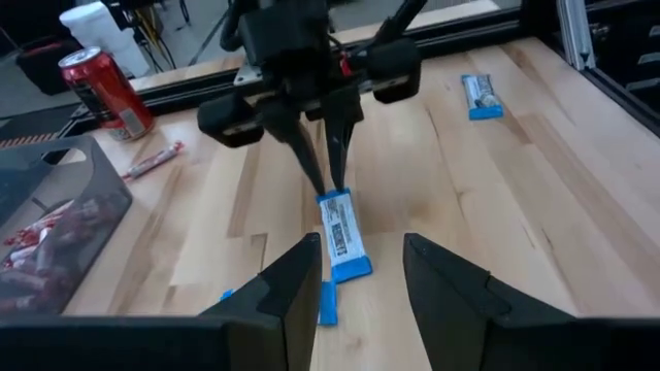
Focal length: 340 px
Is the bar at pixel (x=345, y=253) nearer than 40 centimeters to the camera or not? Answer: Yes.
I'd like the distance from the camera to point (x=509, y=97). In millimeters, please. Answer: The camera is 383 millimeters from point (x=509, y=97).
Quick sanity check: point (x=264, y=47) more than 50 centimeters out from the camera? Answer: No.
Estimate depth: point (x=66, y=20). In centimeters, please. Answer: Point (x=66, y=20) sits about 277 centimeters away.
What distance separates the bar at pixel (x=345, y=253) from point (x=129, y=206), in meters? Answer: The distance is about 0.28 meters.
